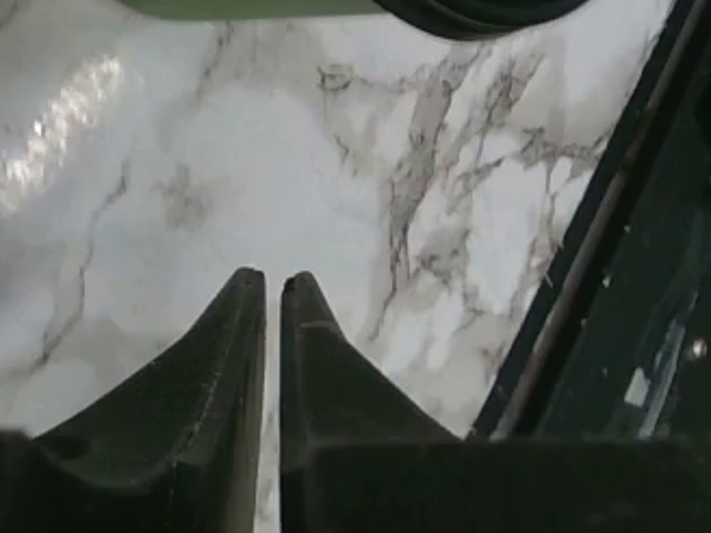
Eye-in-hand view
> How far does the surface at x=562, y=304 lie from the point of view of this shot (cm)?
33.5 cm or so.
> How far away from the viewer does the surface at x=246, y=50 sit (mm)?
About 224 mm.
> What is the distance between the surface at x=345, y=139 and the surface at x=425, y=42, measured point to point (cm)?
Roughly 4.7 cm.
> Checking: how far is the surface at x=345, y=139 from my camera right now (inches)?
The camera is 9.9 in from the surface at x=345, y=139.
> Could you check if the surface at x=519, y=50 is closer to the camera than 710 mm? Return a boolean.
true
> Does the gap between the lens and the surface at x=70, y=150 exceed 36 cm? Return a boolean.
false
